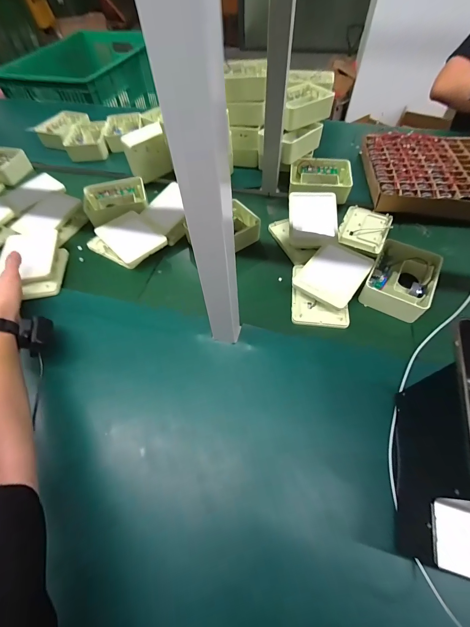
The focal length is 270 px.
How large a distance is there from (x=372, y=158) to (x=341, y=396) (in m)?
0.609

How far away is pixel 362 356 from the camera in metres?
0.458

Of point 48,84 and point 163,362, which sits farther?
point 48,84

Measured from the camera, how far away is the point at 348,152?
0.808m

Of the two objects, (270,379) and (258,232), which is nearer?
(270,379)

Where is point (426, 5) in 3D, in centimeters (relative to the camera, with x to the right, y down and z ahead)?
(97.3, -156.9, 138.9)

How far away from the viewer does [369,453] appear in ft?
1.212

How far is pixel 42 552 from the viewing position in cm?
23.9

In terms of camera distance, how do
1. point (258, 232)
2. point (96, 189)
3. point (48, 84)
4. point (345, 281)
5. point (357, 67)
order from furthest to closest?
point (357, 67) → point (48, 84) → point (96, 189) → point (258, 232) → point (345, 281)

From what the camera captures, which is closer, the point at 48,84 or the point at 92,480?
the point at 92,480

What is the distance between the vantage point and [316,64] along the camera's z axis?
1931 mm

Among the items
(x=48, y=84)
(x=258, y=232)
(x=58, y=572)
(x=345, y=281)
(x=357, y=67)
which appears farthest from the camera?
(x=357, y=67)

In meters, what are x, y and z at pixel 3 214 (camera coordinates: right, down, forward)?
(-0.520, -0.223, 0.614)

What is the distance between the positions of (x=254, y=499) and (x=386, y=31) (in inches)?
94.33

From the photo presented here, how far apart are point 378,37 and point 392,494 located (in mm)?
2343

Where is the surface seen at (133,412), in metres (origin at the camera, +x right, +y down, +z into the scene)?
(-0.154, 0.151, 0.414)

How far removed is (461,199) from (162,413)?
727mm

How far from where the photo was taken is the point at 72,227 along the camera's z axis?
0.642 m

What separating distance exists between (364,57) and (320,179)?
1807 mm

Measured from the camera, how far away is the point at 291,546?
35.7 cm

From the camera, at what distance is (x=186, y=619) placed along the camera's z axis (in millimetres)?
313

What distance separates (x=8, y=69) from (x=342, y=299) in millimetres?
1519

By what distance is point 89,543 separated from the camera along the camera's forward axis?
0.331 metres
